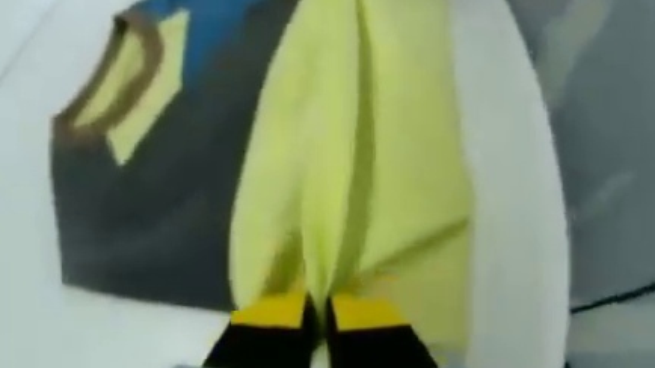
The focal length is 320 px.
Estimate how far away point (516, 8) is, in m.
0.29
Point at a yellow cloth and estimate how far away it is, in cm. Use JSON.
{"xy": [355, 184], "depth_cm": 15.8}
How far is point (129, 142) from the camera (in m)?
0.19
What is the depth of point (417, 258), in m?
0.15
